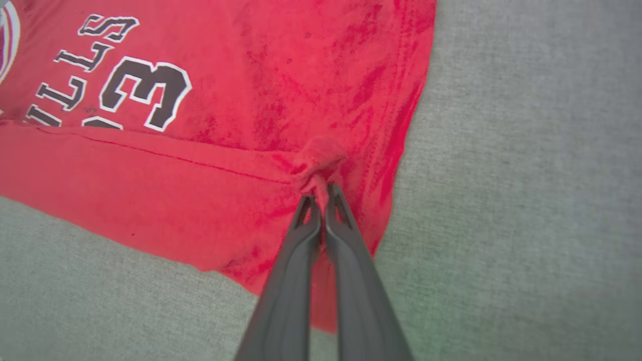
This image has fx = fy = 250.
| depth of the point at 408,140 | 127 mm. |
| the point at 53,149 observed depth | 169 mm. |
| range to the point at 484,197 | 115 mm. |
